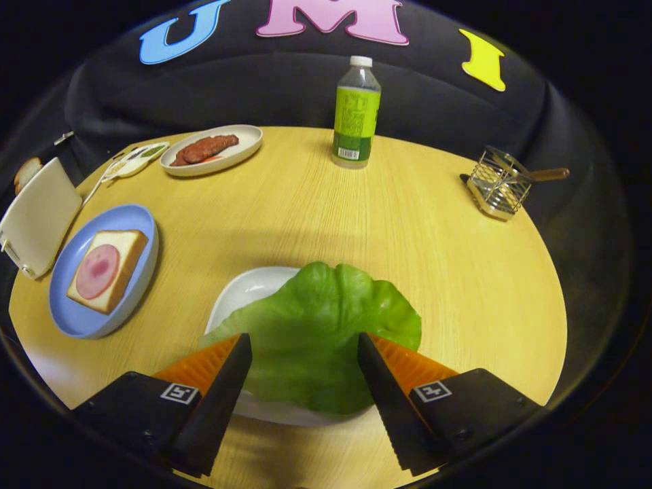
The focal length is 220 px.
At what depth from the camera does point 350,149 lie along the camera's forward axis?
1.034ft

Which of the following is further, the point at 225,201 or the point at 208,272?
the point at 225,201

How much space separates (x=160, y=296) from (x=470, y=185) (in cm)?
49.0

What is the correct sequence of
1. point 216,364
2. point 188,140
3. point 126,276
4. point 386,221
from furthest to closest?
1. point 188,140
2. point 386,221
3. point 126,276
4. point 216,364

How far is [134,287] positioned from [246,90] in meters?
0.577

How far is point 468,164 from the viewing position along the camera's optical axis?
17.19 inches

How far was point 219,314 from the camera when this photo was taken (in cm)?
16.3

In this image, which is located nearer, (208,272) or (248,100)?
(208,272)

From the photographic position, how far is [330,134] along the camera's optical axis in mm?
454

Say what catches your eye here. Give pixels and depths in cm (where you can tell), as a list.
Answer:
- white oval tray [240, 291]: 18.3 cm
- broad green lettuce leaf [316, 326]

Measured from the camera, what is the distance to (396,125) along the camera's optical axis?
19.76 inches

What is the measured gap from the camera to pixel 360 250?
0.232 meters

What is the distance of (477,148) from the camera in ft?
1.656

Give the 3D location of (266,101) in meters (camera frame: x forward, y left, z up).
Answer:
(0.451, 0.144, 0.432)

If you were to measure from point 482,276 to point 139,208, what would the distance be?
440 millimetres

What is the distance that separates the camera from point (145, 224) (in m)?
0.212

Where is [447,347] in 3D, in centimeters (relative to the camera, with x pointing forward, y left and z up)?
(16.0, -11.4, -10.5)

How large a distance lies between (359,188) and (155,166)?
1.419 feet
